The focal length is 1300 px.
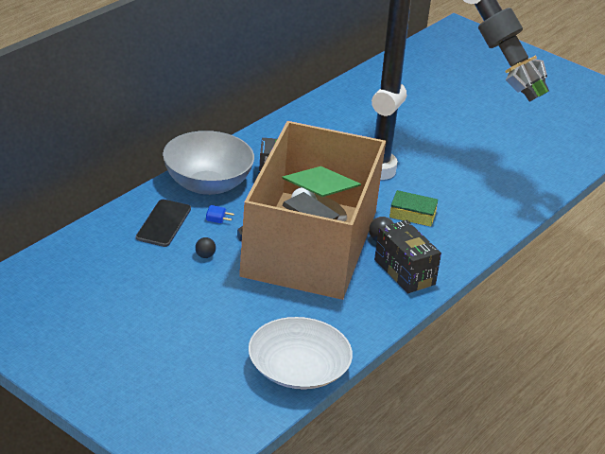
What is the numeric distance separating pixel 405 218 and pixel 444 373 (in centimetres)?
106.8

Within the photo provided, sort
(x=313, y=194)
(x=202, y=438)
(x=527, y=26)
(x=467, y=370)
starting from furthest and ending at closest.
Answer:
(x=527, y=26) > (x=467, y=370) > (x=313, y=194) > (x=202, y=438)

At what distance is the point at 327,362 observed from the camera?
7.399ft

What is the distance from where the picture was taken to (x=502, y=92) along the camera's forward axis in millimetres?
3090

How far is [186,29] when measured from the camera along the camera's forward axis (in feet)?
8.823

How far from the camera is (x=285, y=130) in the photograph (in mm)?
2547

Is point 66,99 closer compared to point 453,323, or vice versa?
point 66,99

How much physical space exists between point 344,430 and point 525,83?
49.03 inches

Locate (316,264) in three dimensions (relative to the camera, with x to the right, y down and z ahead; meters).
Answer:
(0.025, 0.068, 2.377)

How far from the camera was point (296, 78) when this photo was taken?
122.09 inches

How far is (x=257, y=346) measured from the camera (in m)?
2.247

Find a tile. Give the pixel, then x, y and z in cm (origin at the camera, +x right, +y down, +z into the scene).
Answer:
(321, 181), at (3.7, -8.8, 251.1)

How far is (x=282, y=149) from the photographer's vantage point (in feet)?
8.396

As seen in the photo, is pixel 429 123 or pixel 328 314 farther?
pixel 429 123

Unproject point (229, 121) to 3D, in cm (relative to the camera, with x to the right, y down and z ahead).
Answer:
(-16.6, -23.9, 295.5)

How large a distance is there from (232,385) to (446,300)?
472 millimetres

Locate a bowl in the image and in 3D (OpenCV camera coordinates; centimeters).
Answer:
(300, 352), at (-0.4, 21.8, 227.3)

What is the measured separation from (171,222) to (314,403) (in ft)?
1.804

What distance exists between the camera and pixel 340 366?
222.9 centimetres
